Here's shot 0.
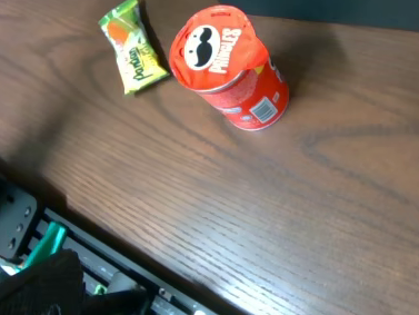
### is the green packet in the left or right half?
left

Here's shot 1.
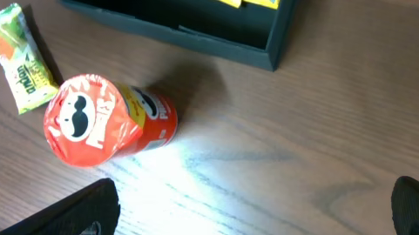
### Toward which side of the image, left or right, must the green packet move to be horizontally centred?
right

